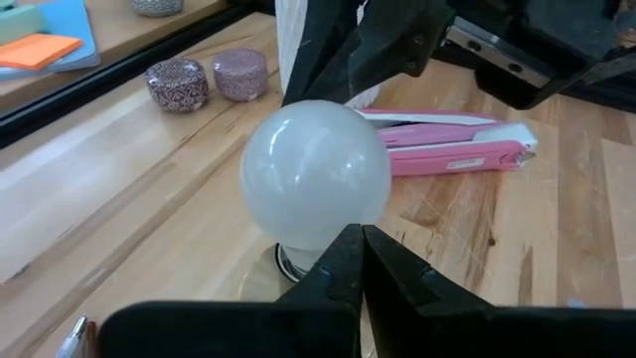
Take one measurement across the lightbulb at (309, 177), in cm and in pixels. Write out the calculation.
Actual span ≈ 5.6 cm
Opposite edges: (254, 218), (374, 130)
Apparent span = sqrt((374 - 254)^2 + (218 - 130)^2) = 149 px
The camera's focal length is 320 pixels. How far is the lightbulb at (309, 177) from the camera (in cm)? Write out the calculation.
Depth = focal length * actual span / apparent span = 320 * 5.6 / 149 = 12.0 cm
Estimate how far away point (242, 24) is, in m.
0.526
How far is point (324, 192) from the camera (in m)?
0.111
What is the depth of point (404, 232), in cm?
26.5
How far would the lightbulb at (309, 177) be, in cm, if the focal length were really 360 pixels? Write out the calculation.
Depth = focal length * actual span / apparent span = 360 * 5.6 / 149 = 13.5 cm
